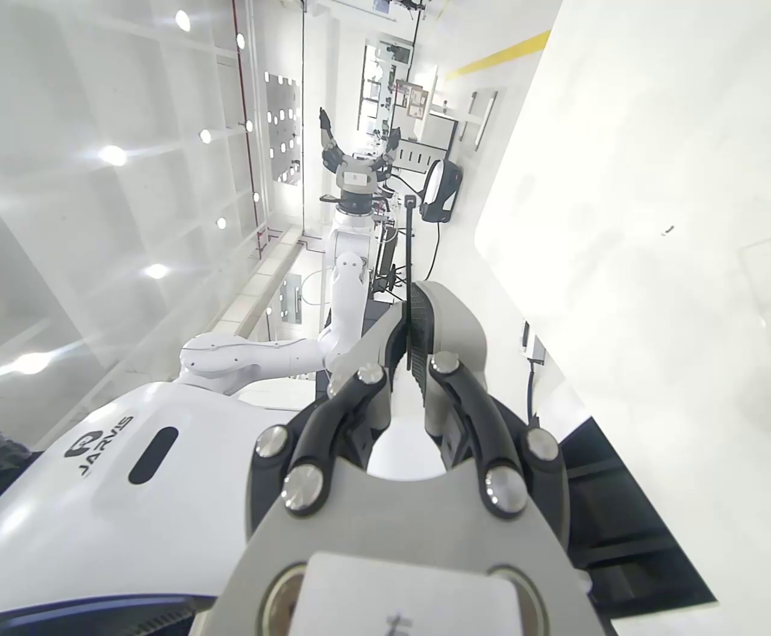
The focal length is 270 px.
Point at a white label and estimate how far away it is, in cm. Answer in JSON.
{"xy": [409, 597], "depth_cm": 4.4}
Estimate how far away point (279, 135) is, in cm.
690.0
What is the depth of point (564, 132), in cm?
44.7
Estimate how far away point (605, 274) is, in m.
0.334
